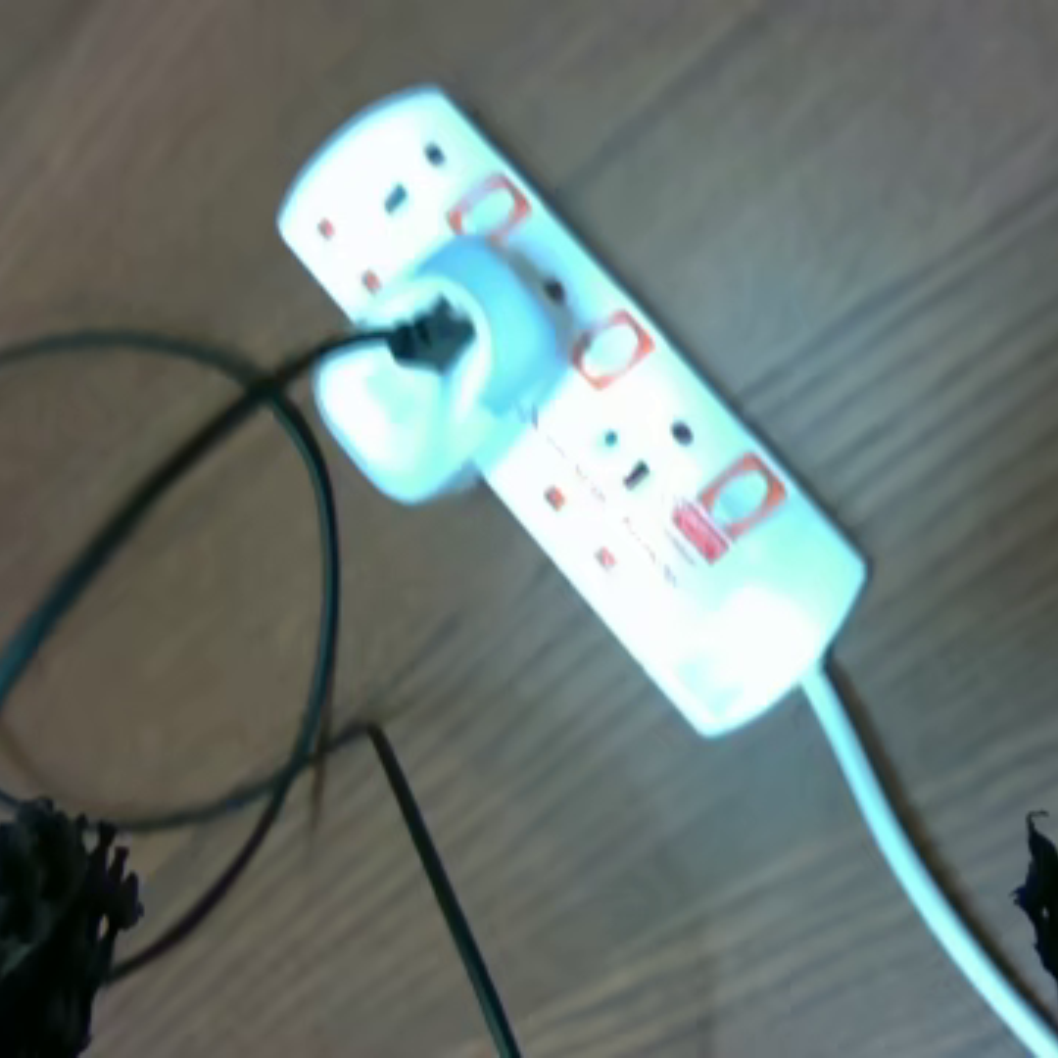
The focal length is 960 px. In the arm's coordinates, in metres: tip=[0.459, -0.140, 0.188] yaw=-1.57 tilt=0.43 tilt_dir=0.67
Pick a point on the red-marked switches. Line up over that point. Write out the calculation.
Red-marked switches: pixel (727, 506)
Spot straight below the gripper: (769, 598)
Error right in the image: about -0.012 m
Error up in the image: about 0.024 m
Image right, in the arm's axes = (cos(yaw), sin(yaw)) = (cos(-1.57), sin(-1.57)) = (0.001, -1.000)
Image up, in the arm's axes = (-sin(yaw), cos(yaw)) = (1.000, 0.001)
Move = error right * image right + error up * image up = -0.012 * (0.001, -1.000) + 0.024 * (1.000, 0.001) = (0.024, 0.012) m
Goal = tip + move = (0.459, -0.140) + (0.024, 0.012) = (0.483, -0.128) m
Distance to move = sqrt(0.024^2 + 0.012^2) = 0.027 m
Lined up already (within 0.02 m)? 0.027 >= 0.02, so no
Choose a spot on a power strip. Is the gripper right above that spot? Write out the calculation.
Power strip: pixel (633, 468)
Spot straight below the gripper: (769, 598)
Error right in the image: about -0.038 m
Error up in the image: about 0.034 m
Image right, in the arm's axes = (cos(yaw), sin(yaw)) = (cos(-1.57), sin(-1.57)) = (0.001, -1.000)
Image up, in the arm's axes = (-sin(yaw), cos(yaw)) = (1.000, 0.001)
Move = error right * image right + error up * image up = -0.038 * (0.001, -1.000) + 0.034 * (1.000, 0.001) = (0.034, 0.038) m
Goal = tip + move = (0.459, -0.140) + (0.034, 0.038) = (0.493, -0.102) m
Distance to move = sqrt(0.034^2 + 0.038^2) = 0.051 m
Lined up (within 0.02 m)? 0.051 >= 0.02, so no
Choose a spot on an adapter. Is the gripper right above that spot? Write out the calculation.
Adapter: pixel (433, 371)
Spot straight below the gripper: (769, 598)
Error right in the image: about -0.082 m
Error up in the image: about 0.059 m
Image right, in the arm's axes = (cos(yaw), sin(yaw)) = (cos(-1.57), sin(-1.57)) = (0.001, -1.000)
Image up, in the arm's axes = (-sin(yaw), cos(yaw)) = (1.000, 0.001)
Move = error right * image right + error up * image up = -0.082 * (0.001, -1.000) + 0.059 * (1.000, 0.001) = (0.059, 0.082) m
Goal = tip + move = (0.459, -0.140) + (0.059, 0.082) = (0.518, -0.058) m
Distance to move = sqrt(0.059^2 + 0.082^2) = 0.101 m
Lined up (within 0.02 m)? 0.101 >= 0.02, so no
